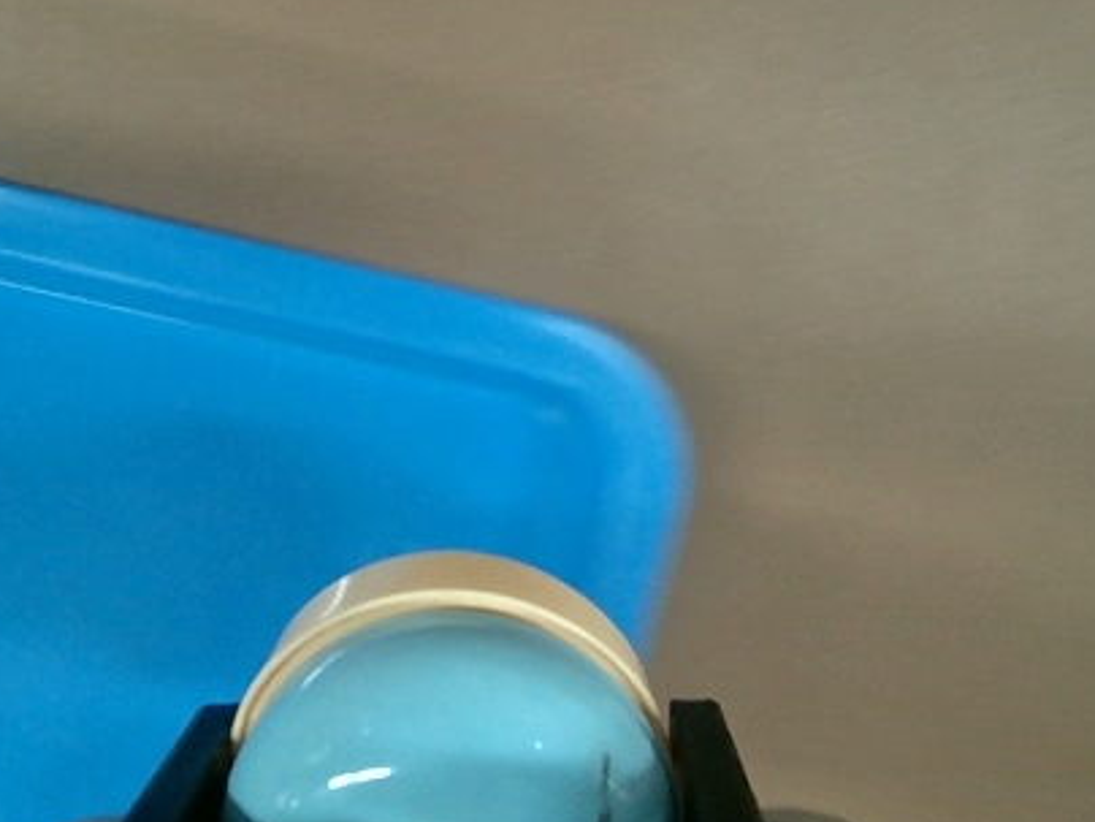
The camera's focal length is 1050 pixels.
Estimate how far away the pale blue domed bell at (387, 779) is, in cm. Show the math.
True size ≈ 5.4 cm
Opposite edges: (229, 779), (670, 779)
Size in pixels = 670 - 229 = 441 px
Depth = focal length * true size / size in pixels = 1050 * 5.4 / 441 = 12.9 cm
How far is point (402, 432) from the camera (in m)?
0.246
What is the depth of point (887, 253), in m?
0.249
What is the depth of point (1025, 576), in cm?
26.6
